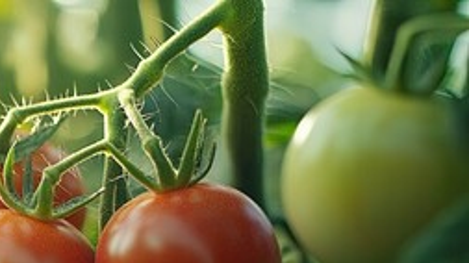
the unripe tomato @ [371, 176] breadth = 6 centimetres.
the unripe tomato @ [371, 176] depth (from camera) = 70 centimetres.
